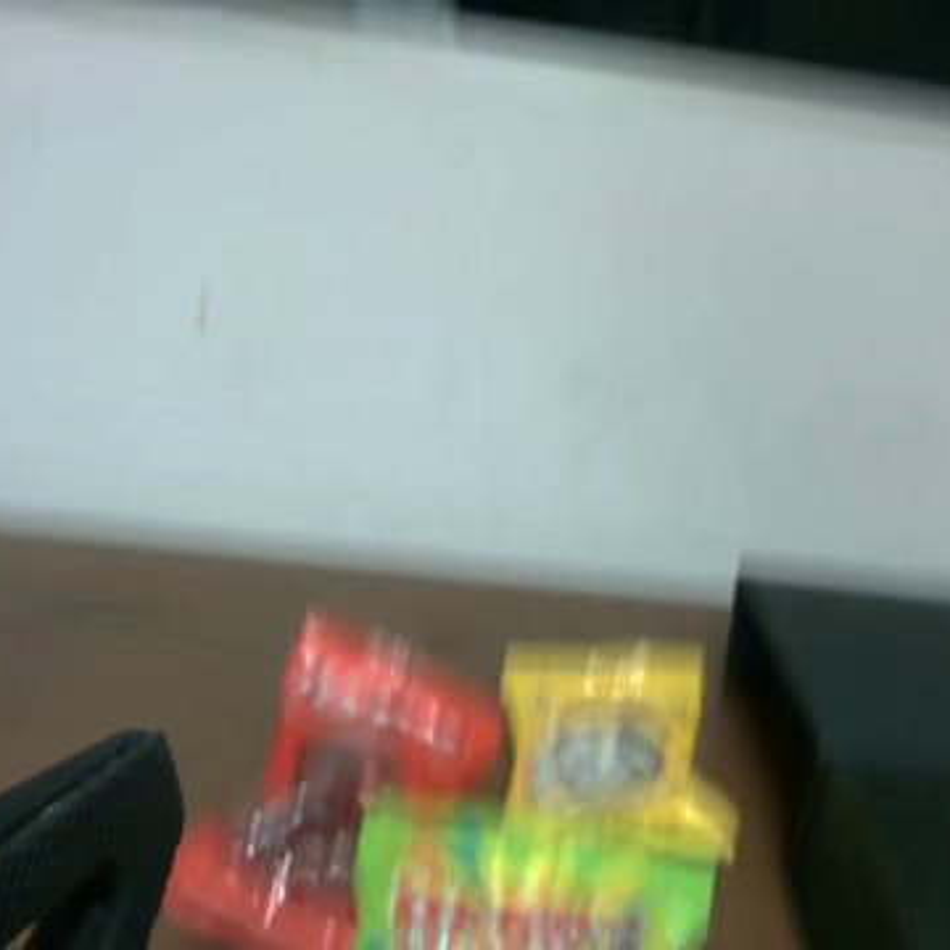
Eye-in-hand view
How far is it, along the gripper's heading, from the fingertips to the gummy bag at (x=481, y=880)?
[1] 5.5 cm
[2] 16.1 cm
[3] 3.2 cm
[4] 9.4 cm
[2] 16.1 cm
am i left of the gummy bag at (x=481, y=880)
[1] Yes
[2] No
[2] No
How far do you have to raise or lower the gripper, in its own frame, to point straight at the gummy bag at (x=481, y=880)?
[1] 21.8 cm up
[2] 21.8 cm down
[2] 21.8 cm down
